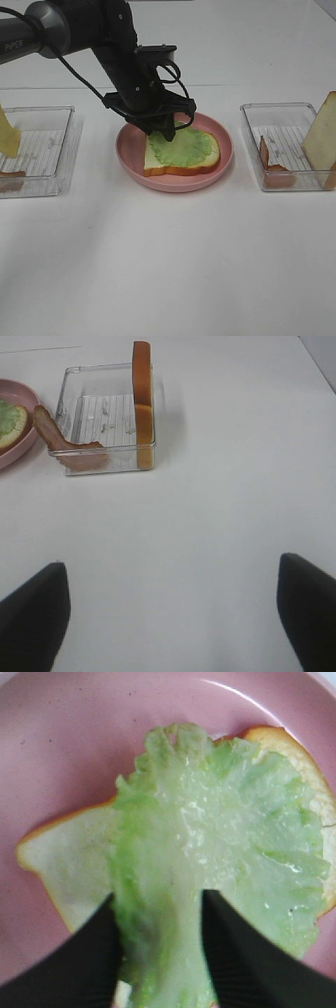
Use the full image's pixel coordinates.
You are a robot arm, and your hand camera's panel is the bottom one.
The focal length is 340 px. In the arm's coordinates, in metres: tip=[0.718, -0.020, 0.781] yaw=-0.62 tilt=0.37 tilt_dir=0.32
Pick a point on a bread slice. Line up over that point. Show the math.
Bread slice: pixel (73, 862)
Going straight down, the gripper lands at: (162, 915)
Error right in the picture ≈ -0.030 m
Error up in the picture ≈ 0.016 m
Picture right, in the arm's axes = (cos(yaw), sin(yaw)) = (cos(-0.62), sin(-0.62)) = (0.814, -0.581)
Picture up, in the arm's axes = (-sin(yaw), cos(yaw)) = (0.581, 0.814)
Move = error right × picture right + error up × picture up = -0.030 × (0.814, -0.581) + 0.016 × (0.581, 0.814) = (-0.015, 0.030) m
Goal = tip + move = (0.718, -0.020) + (-0.015, 0.030) = (0.703, 0.010) m
Length of the move = √((-0.015)² + 0.030²) = 0.034 m
Already lined up (within 0.02 m)? 0.034 ≥ 0.02, so no
